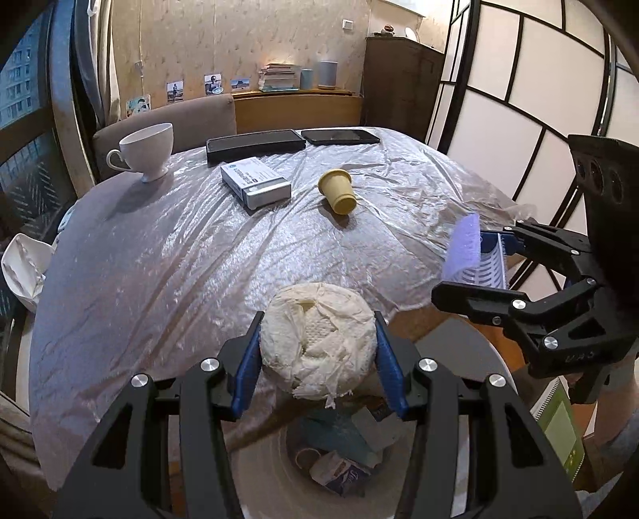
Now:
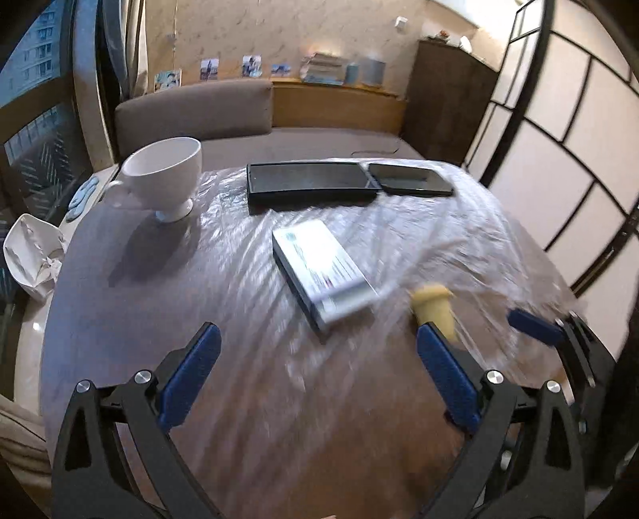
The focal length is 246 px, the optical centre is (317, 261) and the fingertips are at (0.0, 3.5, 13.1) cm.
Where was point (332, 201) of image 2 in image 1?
[268, 152]
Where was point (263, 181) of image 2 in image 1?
[217, 146]
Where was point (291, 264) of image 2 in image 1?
[230, 177]
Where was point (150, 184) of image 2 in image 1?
[138, 149]
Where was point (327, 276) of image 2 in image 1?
[254, 178]
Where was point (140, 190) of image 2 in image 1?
[130, 155]
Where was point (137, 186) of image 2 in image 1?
[128, 152]
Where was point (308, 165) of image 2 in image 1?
[252, 135]
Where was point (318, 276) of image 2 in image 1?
[248, 179]
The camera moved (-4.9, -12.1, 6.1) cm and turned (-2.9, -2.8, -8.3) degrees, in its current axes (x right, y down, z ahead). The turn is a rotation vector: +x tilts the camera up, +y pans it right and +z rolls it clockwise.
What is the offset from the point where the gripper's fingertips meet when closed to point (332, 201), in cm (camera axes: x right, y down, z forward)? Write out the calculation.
In image 1: (268, 152)
Lens distortion: too large to triangulate
Depth: about 27.7 cm
Right of the camera = (x - centre x) * depth / focal length = (332 - 317) * 27.7 / 246 = 1.7 cm
Down from the camera = (y - centre y) * depth / focal length = (201 - 261) * 27.7 / 246 = -6.8 cm
Offset = (right, down, depth) - fingertips = (1.7, -6.8, 27.7) - (0.0, 3.5, 13.1) = (1.7, -10.3, 14.6) cm
Between the fingers? no
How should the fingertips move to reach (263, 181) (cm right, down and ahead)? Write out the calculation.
In image 1: (217, 146)
Lens distortion: too large to triangulate
Depth: about 26.1 cm
Right of the camera: about -6.0 cm
Down from the camera: about -9.0 cm
Offset = (right, down, depth) - fingertips = (-6.0, -9.0, 26.1) - (0.0, 3.5, 13.1) = (-6.0, -12.5, 13.0) cm
Between the fingers? no
